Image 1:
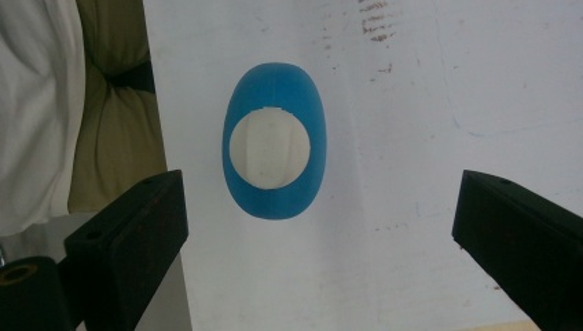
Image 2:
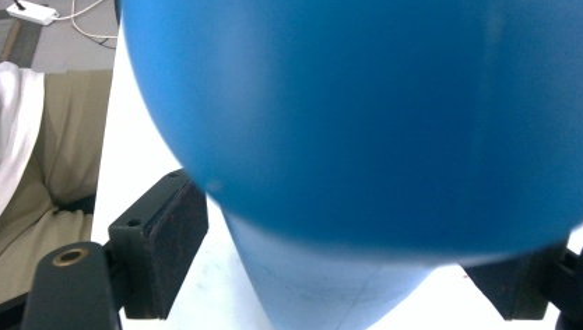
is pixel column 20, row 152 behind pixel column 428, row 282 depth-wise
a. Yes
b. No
a
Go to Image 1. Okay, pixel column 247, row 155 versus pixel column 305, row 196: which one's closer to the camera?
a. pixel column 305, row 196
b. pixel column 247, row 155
b
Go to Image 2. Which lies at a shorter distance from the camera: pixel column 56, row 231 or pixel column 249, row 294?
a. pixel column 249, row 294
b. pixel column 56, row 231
a
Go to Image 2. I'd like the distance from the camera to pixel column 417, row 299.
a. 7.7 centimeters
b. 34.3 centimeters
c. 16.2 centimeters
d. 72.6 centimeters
c
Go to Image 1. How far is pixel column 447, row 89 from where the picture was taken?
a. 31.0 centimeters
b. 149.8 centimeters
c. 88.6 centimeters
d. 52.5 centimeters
a
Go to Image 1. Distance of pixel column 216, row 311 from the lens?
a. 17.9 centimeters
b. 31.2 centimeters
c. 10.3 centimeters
b
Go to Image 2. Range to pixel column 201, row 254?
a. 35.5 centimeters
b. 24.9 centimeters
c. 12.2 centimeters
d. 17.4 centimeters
d
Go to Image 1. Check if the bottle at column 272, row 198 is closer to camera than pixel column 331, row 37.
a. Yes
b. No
a
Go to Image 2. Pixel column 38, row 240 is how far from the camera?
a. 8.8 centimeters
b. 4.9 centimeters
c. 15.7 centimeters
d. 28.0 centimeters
d
